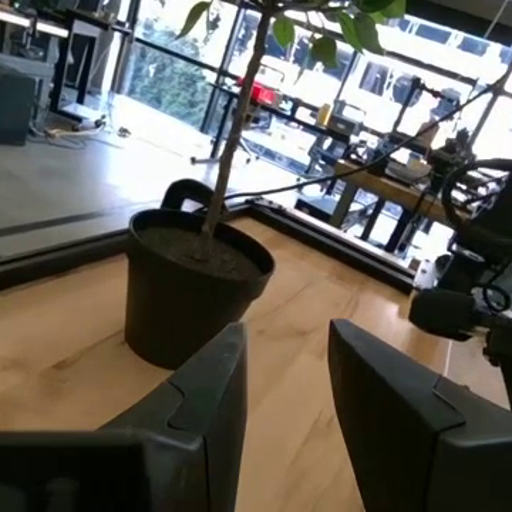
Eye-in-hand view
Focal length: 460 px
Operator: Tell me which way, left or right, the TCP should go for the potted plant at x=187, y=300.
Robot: left
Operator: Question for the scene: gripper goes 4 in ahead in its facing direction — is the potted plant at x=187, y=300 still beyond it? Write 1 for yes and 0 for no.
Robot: 1
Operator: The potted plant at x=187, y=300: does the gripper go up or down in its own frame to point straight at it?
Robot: down
